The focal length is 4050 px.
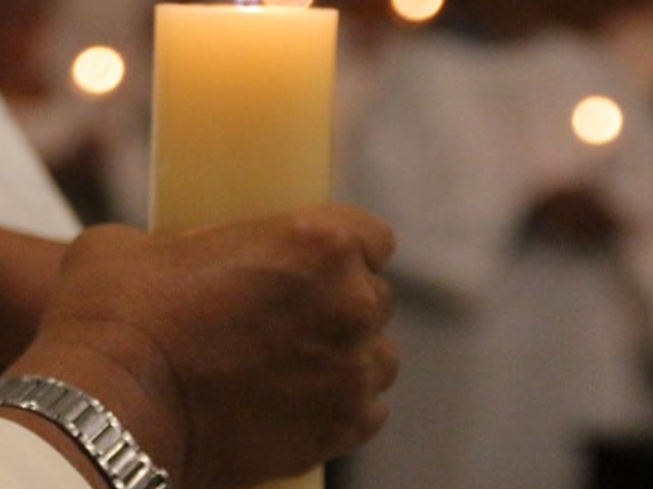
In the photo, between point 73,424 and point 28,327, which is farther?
point 28,327

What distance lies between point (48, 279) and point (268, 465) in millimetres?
604

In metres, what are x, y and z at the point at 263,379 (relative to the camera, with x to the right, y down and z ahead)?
(-0.03, 0.06, 1.81)

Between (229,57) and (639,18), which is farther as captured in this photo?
(639,18)

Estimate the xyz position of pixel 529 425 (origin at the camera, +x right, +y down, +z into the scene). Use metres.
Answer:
(0.43, 0.39, 8.71)

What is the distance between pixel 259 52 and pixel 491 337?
22.5 feet

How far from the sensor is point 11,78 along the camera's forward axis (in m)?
8.23

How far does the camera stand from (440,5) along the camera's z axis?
9.24m

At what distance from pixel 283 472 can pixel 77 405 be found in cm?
17

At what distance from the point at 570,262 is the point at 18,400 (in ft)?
23.3

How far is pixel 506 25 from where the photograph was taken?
906 cm

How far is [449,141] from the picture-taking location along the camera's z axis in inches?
333

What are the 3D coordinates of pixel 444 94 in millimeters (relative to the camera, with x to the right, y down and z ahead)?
(249, -315, 8548)

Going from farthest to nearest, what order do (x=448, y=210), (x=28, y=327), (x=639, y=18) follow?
1. (x=639, y=18)
2. (x=448, y=210)
3. (x=28, y=327)

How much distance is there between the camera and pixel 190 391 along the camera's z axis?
5.86ft

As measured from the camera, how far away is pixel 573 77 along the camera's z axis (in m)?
9.11

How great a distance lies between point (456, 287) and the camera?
27.2ft

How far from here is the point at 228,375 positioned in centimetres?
180

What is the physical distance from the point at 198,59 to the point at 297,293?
11cm

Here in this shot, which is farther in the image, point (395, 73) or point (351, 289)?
point (395, 73)

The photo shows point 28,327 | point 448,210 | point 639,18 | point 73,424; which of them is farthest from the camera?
point 639,18

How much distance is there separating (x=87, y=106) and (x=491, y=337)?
3.43 ft

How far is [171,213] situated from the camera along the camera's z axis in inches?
73.1
